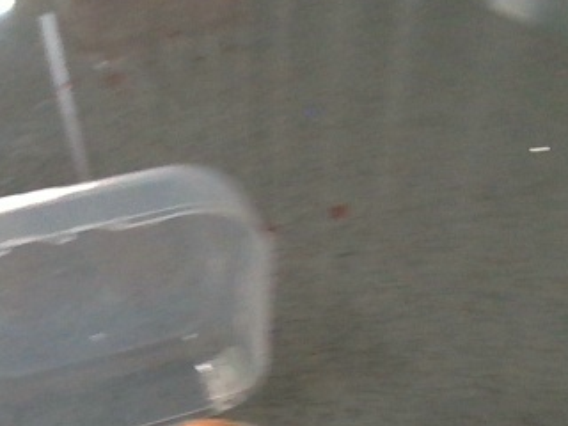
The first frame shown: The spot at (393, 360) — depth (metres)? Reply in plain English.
0.306 meters, roughly.
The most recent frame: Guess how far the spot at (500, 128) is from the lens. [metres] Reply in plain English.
0.482 meters.
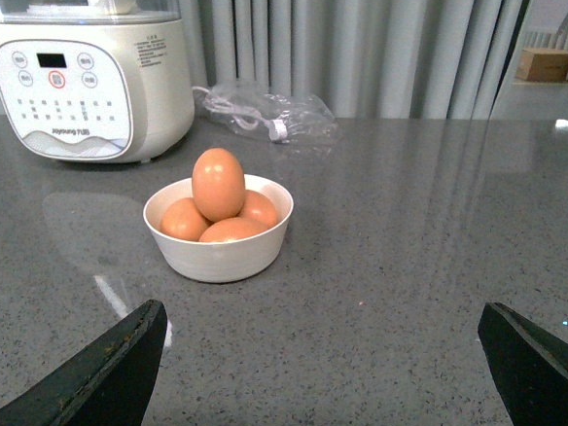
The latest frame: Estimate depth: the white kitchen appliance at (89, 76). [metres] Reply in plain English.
Close to 0.417 meters.
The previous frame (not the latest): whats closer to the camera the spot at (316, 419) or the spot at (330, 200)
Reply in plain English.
the spot at (316, 419)
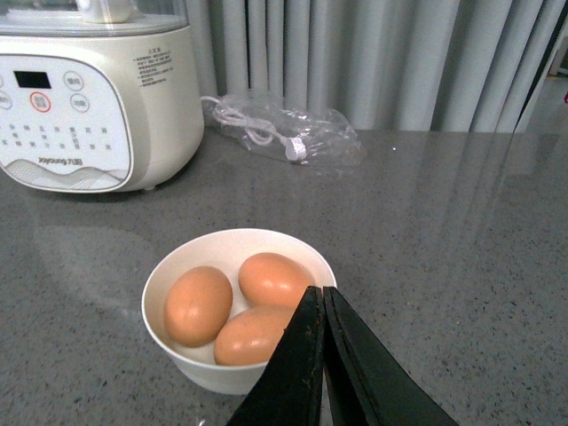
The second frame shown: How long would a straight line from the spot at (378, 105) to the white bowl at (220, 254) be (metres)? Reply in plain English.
About 0.571 meters.
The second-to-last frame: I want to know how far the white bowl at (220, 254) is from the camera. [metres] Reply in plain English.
The white bowl at (220, 254) sits about 0.270 meters away.
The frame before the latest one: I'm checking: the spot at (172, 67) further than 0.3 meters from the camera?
yes
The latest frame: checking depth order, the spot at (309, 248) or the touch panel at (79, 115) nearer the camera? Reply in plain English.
Closer: the spot at (309, 248)
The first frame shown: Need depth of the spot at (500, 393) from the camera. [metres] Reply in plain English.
0.290 meters or so.
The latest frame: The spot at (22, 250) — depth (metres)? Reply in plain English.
0.319 meters.
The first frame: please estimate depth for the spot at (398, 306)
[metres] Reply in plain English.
0.336 meters.
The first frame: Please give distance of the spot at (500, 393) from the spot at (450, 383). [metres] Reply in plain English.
Just about 0.020 meters.
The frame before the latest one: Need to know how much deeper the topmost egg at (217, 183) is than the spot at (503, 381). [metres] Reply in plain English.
Close to 0.206 meters.
